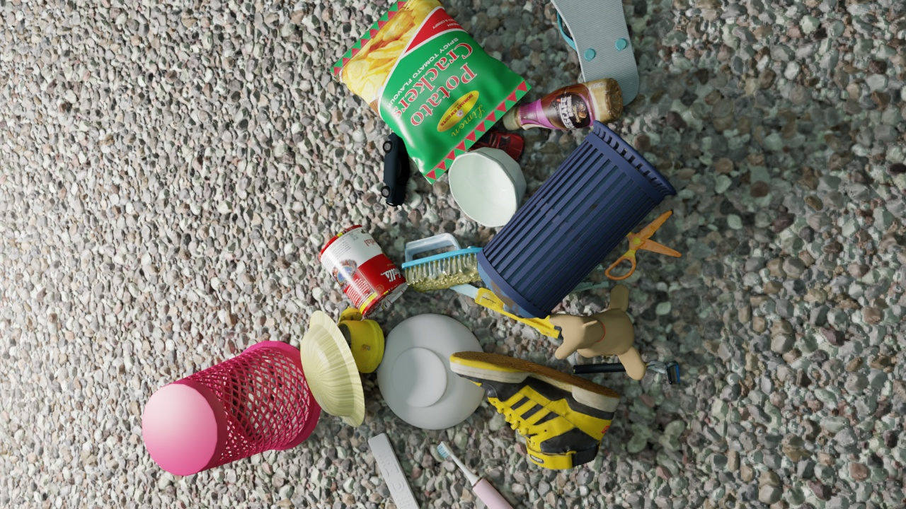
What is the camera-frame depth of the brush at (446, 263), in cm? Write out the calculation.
Edges: (401, 266), (478, 266)
True size across the view ≈ 11.3 cm
Size in the image = 478 - 401 = 77 px
Focal length ≈ 650 px
Depth = focal length × true size / size in the image = 650 × 11.3 / 77 = 95.4 cm
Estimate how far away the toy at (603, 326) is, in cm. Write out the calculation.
Edges: (554, 355), (640, 355)
True size across the view ≈ 11.6 cm
Size in the image = 640 - 554 = 86 px
Depth = focal length × true size / size in the image = 650 × 11.6 / 86 = 87.7 cm
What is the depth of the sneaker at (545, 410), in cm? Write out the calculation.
Edges: (449, 359), (615, 413)
True size across the view ≈ 24.3 cm
Size in the image = √((615 - 449)² + (413 - 359)²) = 175 px
Depth = focal length × true size / size in the image = 650 × 24.3 / 175 = 90.3 cm
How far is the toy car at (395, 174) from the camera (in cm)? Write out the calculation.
Edges: (395, 133), (391, 206)
True size across the view ≈ 11.2 cm
Size in the image = √((395 - 391)² + (206 - 133)²) = 73 px
Depth = focal length × true size / size in the image = 650 × 11.2 / 73 = 99.7 cm
